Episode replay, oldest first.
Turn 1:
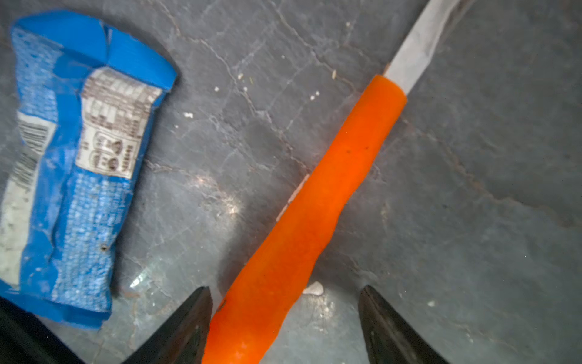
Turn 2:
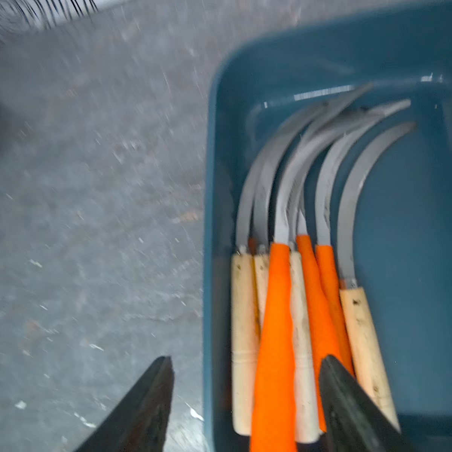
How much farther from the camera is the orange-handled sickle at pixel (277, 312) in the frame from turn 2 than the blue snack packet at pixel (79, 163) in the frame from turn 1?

108 millimetres

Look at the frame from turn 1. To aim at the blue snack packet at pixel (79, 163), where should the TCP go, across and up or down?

Left: 84 millimetres, up: 57 millimetres

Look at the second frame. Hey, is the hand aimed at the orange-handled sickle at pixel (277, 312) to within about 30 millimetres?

No

